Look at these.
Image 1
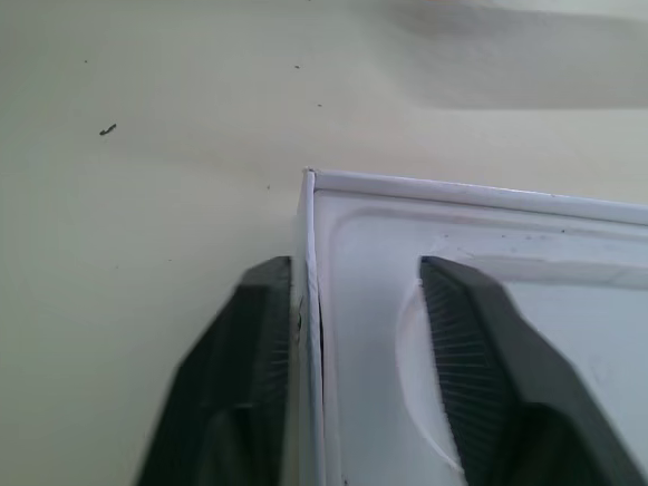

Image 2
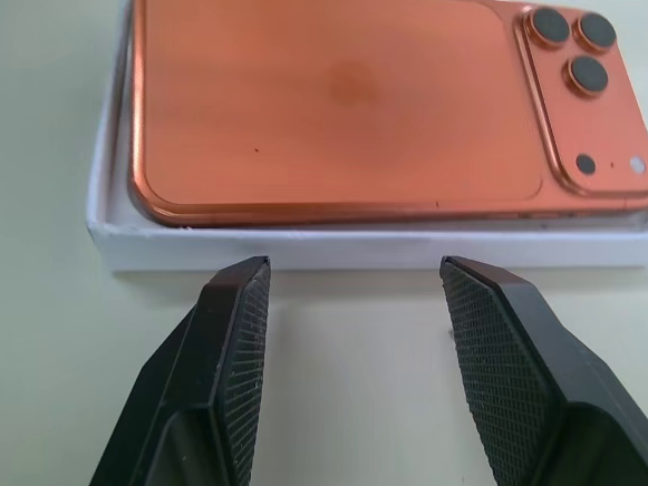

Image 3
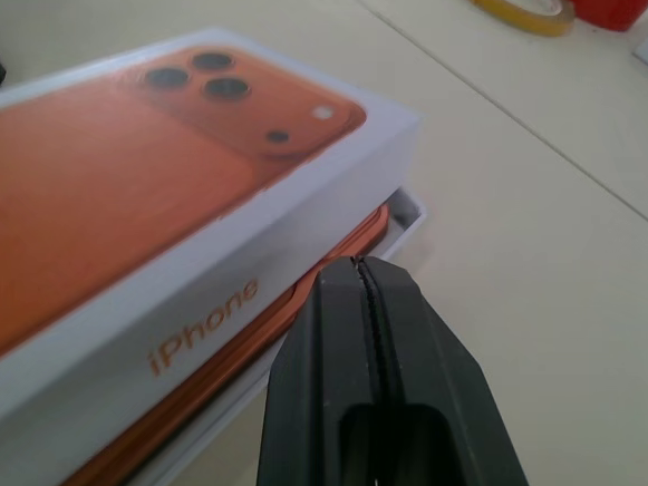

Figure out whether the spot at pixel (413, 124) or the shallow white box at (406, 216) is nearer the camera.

The spot at pixel (413, 124).

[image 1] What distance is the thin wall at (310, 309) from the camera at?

9.1 cm.

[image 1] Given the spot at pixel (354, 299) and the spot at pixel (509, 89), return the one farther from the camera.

The spot at pixel (509, 89).

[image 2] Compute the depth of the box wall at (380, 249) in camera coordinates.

11.6 cm.

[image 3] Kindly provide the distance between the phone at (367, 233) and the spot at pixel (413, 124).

3.9 cm.

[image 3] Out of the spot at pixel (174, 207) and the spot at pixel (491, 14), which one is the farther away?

The spot at pixel (491, 14).

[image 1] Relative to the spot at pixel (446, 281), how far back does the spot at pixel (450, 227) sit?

3.9 cm.

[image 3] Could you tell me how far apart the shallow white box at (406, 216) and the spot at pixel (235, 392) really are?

9.5 cm.

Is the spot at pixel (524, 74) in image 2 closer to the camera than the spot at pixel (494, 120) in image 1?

Yes.

